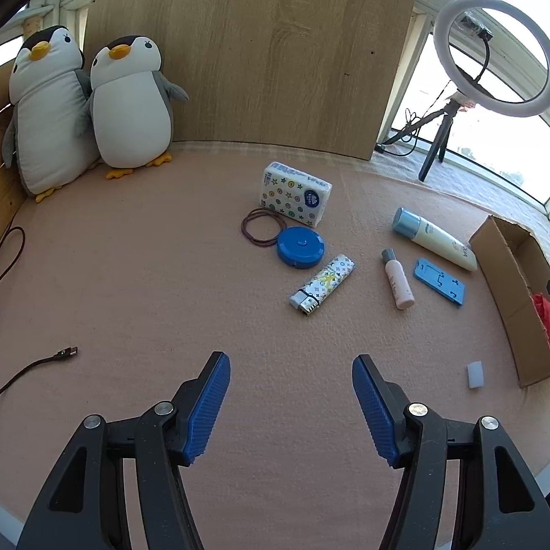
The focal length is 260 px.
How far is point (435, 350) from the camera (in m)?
0.24
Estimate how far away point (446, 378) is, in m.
0.22
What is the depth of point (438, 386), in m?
0.22
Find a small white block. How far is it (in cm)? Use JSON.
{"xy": [476, 380], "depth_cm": 21.7}
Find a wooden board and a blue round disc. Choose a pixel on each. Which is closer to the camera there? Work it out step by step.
Wooden board: at (300, 73), depth ≈ 30.4 cm
Blue round disc: at (300, 247), depth ≈ 26.1 cm
Depths: 26.1 < 30.4
Closer: blue round disc
